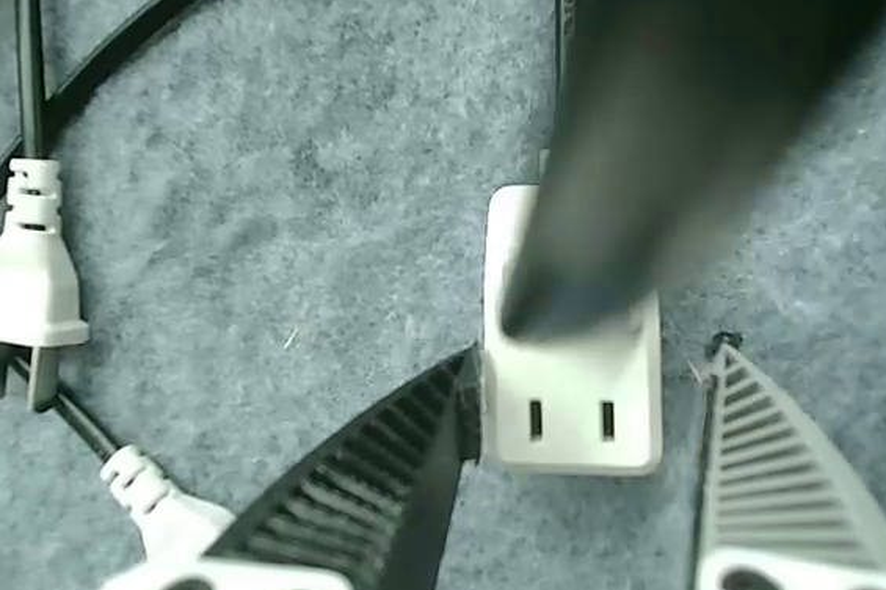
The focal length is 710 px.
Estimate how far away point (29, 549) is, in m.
0.159
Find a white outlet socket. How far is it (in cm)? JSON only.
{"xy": [573, 407], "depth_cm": 12.0}
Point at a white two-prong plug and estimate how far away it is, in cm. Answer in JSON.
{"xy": [39, 286], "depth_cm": 14.4}
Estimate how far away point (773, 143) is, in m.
0.126
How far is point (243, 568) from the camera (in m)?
0.077
